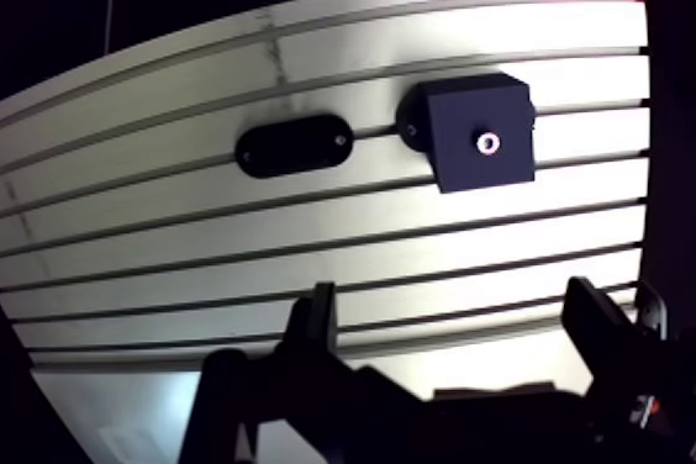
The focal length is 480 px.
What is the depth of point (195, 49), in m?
0.37
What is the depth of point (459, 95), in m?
0.31
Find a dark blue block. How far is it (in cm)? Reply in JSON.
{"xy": [478, 128], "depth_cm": 32.4}
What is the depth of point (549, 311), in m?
0.48
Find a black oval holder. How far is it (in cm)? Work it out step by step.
Pixel: (294, 146)
Edge pixels: (233, 155), (353, 135)
Span in the image = √((353 − 233)² + (155 − 135)²) = 122 px
Real span ≈ 10.7 cm
Distance = focal length × real span ÷ span in the image = 480 × 10.7 ÷ 122 = 42.1 cm
